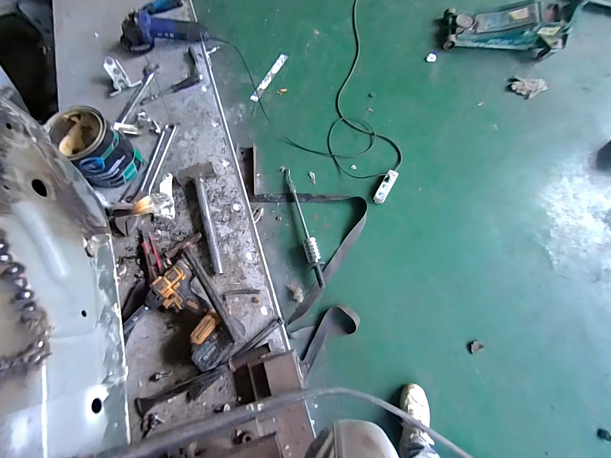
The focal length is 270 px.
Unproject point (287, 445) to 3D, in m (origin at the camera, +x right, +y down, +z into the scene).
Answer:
(-0.039, 0.466, 0.587)

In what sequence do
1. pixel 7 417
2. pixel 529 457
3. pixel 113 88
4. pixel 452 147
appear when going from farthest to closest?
pixel 452 147 > pixel 529 457 > pixel 113 88 > pixel 7 417

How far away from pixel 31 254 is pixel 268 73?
1657mm

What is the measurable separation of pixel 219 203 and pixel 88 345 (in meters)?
0.523

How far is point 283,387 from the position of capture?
0.576 m

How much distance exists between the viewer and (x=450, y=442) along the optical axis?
100.5 centimetres

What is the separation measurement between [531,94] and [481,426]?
1.784 meters

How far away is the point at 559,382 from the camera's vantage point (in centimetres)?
106.9

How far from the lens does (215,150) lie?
0.829 meters

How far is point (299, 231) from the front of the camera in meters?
1.275

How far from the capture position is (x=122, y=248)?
740 millimetres

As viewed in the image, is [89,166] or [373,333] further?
[373,333]

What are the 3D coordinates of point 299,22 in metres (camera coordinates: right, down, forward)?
(-0.040, -1.368, 1.809)

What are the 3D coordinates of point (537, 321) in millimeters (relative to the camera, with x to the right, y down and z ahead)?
(986, 393, 1163)

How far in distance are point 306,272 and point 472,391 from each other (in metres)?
0.804

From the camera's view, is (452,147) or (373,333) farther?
(452,147)

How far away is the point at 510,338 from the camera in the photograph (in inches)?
44.61

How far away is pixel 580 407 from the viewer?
1.041 metres

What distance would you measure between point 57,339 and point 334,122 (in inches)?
57.83

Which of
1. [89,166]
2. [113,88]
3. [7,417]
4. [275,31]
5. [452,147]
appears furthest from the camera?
[275,31]

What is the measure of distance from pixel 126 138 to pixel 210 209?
0.339 m

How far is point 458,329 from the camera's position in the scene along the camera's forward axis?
1.138m
